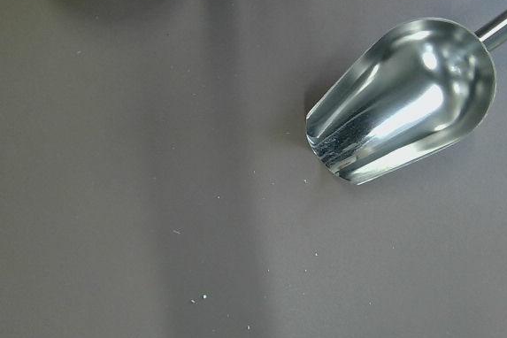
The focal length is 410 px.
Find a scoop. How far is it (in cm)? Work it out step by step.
Position in the image: (419, 90)
Edges: (420, 19), (471, 130)
Size in the image = √((471 - 420)² + (130 - 19)²) = 122 px
Real size ≈ 9.0 cm
Depth = focal length × real size / size in the image = 410 × 9.0 / 122 = 30.2 cm
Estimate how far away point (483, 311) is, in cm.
34.1
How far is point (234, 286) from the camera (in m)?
0.349
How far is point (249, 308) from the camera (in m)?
0.349
